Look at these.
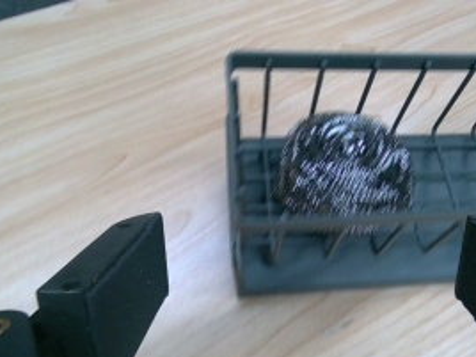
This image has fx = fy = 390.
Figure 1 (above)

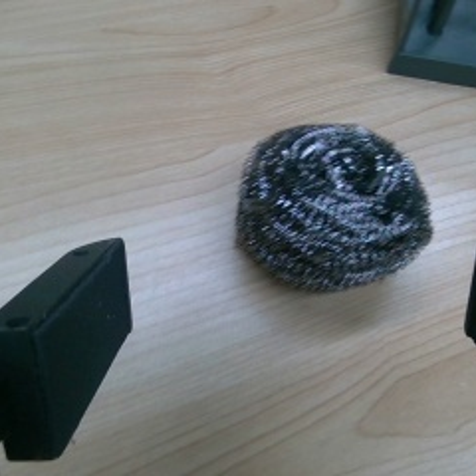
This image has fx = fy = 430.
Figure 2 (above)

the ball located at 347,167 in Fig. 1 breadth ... 6.2 cm
